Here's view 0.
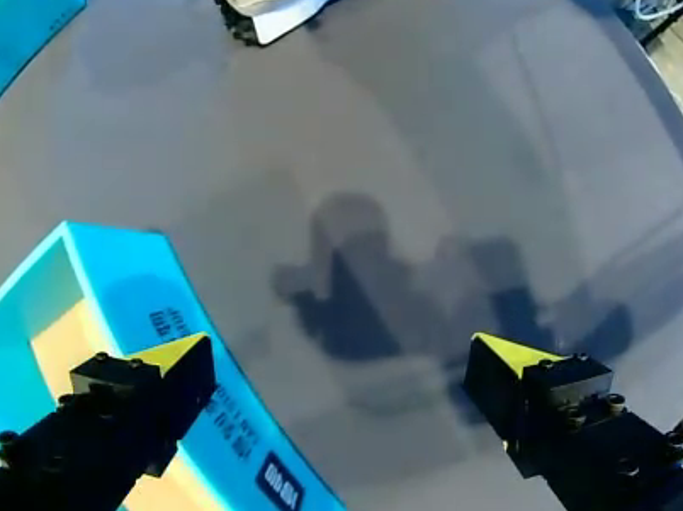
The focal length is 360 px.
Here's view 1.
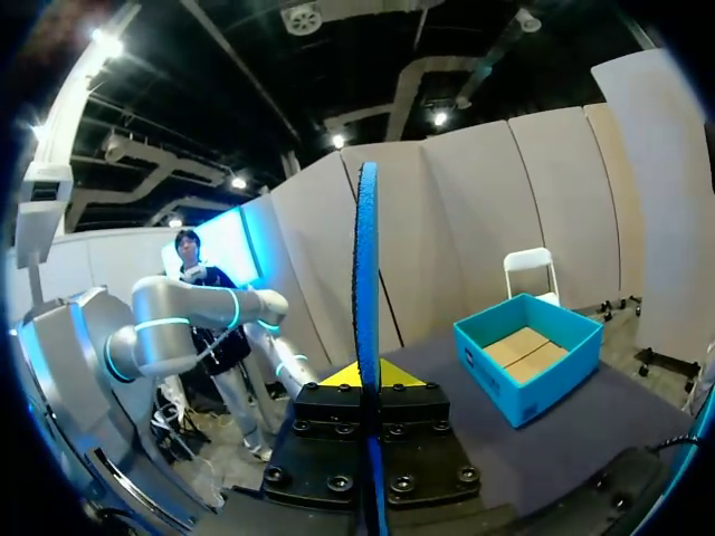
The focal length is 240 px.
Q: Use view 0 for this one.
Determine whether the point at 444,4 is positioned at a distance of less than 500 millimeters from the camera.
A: Yes
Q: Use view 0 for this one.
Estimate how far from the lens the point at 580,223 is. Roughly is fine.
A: 313 millimeters
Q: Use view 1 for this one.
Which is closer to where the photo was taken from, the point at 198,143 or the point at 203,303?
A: The point at 203,303
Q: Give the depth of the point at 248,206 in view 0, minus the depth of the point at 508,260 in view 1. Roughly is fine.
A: -1365 millimeters
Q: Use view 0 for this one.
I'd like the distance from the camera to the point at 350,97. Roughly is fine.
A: 325 millimeters
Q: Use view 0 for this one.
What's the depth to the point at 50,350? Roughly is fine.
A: 341 millimeters
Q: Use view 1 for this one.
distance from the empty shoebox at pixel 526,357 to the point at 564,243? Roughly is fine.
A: 1563 millimeters
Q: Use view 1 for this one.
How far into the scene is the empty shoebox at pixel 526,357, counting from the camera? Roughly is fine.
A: 578 millimeters
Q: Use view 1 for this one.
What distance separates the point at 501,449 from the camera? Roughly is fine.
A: 340 millimeters
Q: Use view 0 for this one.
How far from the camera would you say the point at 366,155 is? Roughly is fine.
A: 325 millimeters
